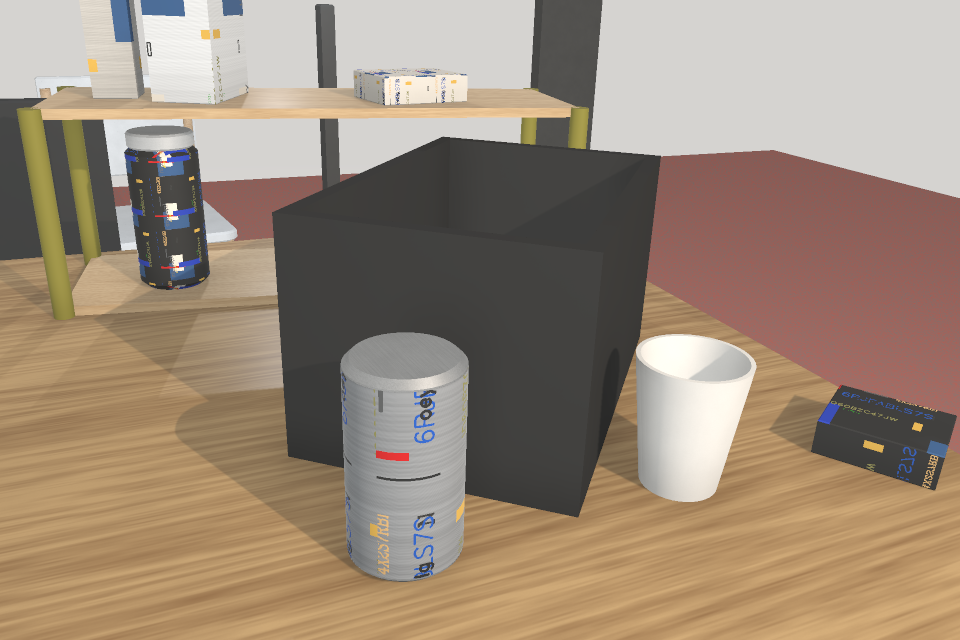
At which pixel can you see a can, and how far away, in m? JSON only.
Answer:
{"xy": [404, 454], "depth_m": 0.404}

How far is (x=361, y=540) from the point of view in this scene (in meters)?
0.433

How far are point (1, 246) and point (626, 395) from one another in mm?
1428

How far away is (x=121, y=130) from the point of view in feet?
7.970

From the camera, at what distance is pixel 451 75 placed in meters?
0.809

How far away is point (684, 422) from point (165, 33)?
0.569 metres

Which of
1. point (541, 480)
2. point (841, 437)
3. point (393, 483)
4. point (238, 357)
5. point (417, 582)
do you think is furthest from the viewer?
point (238, 357)

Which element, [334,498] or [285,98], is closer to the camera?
[334,498]

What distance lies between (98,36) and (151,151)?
4.37 inches

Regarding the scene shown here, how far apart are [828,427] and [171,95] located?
62.6cm

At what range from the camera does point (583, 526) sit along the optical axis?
490 millimetres

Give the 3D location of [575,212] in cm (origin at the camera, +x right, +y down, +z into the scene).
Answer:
(8.6, -9.7, 72.8)

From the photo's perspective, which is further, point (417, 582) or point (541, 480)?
point (541, 480)

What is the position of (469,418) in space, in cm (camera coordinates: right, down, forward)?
(-0.6, 6.0, 49.6)

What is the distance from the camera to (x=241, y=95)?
81.7 cm

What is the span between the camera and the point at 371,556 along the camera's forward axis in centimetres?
43.2

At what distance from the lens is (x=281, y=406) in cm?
61.5

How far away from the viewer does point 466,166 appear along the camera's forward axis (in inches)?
29.29
